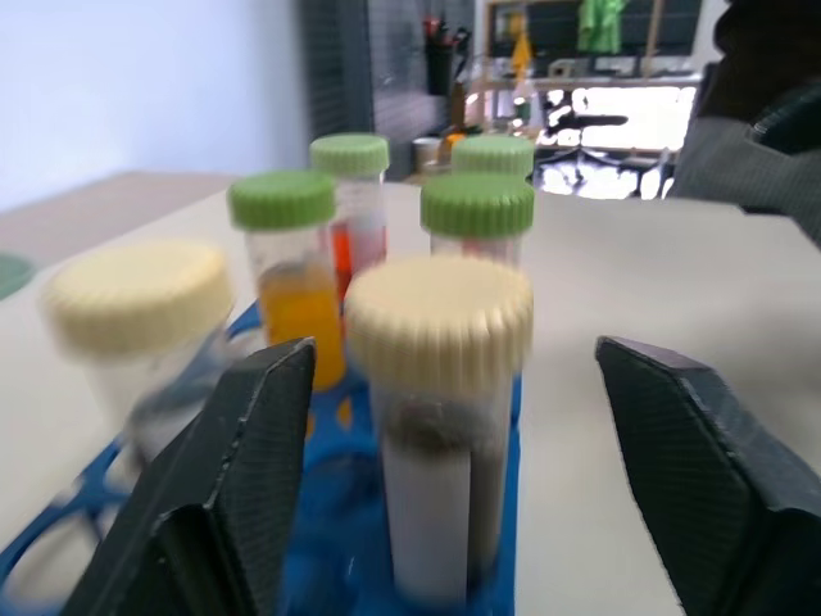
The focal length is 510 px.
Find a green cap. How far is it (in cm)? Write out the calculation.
Position in the image: (463, 204)
Edges: (422, 205), (533, 205)
Apparent span = 533 - 422 = 111 px
Physical span: about 3.4 cm
Depth = focal length * physical span / apparent span = 510 * 3.4 / 111 = 15.6 cm
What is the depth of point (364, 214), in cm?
24.6
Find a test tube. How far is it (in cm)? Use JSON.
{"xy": [284, 208], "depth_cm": 16.5}
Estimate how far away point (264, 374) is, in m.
0.09
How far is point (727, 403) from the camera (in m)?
0.07
